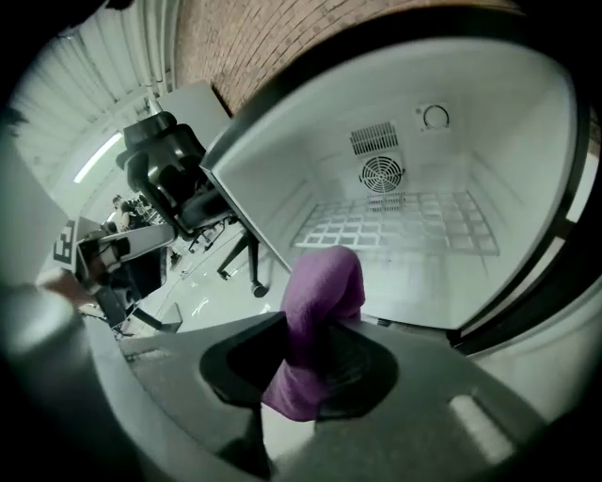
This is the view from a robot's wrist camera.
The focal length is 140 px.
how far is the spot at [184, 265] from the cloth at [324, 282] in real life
2125 mm
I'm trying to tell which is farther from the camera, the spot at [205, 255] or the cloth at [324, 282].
the spot at [205, 255]
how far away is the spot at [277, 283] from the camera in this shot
622 mm
